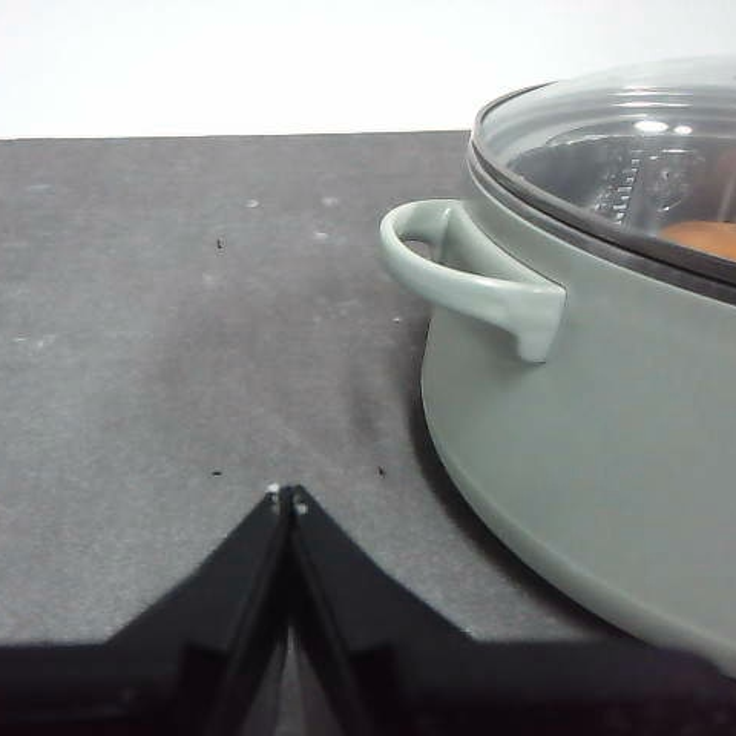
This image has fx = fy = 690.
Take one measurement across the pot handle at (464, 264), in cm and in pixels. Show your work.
True size ≈ 6.5 cm
Opposite edges: (386, 216), (559, 322)
Size in pixels = √((559 - 386)² + (322 - 216)²) = 203 px
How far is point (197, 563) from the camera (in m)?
0.263
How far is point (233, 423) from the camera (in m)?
0.333
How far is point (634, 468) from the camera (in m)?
0.195
